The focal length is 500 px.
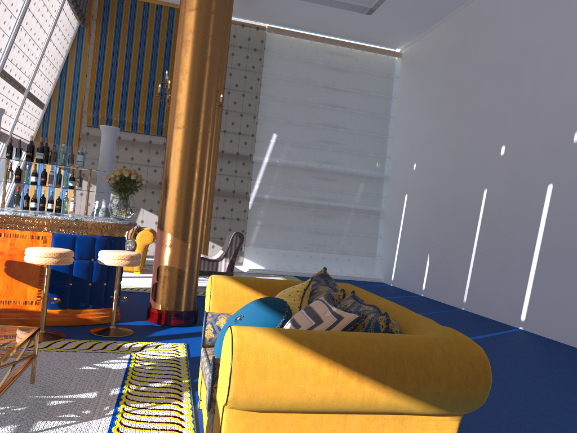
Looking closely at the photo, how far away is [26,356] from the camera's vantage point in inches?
128

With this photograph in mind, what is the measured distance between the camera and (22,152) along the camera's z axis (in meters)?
5.84

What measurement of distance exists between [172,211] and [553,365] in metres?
4.35

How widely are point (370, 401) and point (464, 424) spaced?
1.92 metres

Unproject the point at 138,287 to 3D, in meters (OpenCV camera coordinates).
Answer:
(-2.45, 1.01, 7.62)

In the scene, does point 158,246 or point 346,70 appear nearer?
point 158,246

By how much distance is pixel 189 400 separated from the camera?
3.25 meters

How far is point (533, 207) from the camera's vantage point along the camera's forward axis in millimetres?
7426

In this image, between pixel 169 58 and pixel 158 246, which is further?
pixel 169 58

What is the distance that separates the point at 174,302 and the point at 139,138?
689 centimetres

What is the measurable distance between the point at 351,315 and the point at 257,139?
992 cm

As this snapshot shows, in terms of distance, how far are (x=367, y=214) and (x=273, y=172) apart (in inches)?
101

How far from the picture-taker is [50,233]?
15.7 ft

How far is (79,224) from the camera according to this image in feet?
16.0

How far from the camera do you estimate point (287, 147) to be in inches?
468

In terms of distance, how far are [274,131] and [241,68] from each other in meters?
1.66

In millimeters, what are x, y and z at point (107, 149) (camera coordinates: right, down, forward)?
(-2374, -901, 6199)

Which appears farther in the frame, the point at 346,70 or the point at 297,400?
the point at 346,70

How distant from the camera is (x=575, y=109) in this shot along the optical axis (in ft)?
22.4

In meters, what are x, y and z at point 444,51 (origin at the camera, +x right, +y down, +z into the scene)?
(3.04, -3.57, 10.47)

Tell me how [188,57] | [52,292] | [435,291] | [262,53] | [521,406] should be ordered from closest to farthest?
[521,406] < [52,292] < [188,57] < [435,291] < [262,53]

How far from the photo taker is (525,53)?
26.1 feet

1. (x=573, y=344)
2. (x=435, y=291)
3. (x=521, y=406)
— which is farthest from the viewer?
(x=435, y=291)
